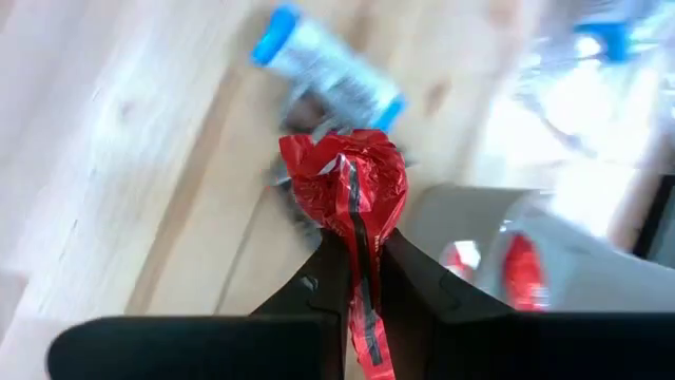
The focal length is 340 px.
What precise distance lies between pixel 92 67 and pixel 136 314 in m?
0.124

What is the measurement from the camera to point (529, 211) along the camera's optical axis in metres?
0.226

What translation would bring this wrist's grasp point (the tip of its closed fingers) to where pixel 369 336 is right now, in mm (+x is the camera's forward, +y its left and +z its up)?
(-7, 0, -26)

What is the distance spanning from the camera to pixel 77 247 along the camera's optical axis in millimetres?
165

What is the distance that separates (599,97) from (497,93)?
0.381ft

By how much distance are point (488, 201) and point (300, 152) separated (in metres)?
0.127

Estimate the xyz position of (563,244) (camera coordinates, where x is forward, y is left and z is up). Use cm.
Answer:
(28.0, -18.7, -4.6)

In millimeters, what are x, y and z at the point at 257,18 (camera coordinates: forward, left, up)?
(182, 41, 90)

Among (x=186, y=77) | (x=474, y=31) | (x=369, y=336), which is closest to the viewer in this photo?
(x=369, y=336)

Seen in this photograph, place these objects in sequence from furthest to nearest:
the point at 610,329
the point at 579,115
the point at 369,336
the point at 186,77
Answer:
the point at 579,115 > the point at 186,77 > the point at 369,336 > the point at 610,329

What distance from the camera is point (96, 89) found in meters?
0.160

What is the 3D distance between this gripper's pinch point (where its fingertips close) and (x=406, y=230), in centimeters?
13.1

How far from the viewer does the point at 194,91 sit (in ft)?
0.575

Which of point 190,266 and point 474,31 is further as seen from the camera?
point 474,31

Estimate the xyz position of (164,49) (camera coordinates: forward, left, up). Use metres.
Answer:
(0.168, 0.084, 0.068)

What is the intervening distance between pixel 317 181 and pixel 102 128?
0.127 m

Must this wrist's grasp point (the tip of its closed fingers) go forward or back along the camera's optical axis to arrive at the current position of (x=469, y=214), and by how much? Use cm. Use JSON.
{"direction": "forward", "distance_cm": 8.0}

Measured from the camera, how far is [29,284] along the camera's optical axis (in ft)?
0.524

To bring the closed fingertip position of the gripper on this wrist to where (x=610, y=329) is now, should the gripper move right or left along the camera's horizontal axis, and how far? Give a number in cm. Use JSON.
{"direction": "right", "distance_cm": 1.8}

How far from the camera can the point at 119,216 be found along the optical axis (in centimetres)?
17.0

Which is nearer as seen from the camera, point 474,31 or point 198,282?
point 198,282

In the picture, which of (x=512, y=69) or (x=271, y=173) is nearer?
(x=271, y=173)

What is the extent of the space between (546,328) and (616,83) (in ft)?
1.181

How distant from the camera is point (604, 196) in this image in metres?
0.314

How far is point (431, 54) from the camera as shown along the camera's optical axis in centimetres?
22.5

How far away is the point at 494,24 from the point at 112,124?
0.247 m

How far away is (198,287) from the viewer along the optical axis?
0.189 m
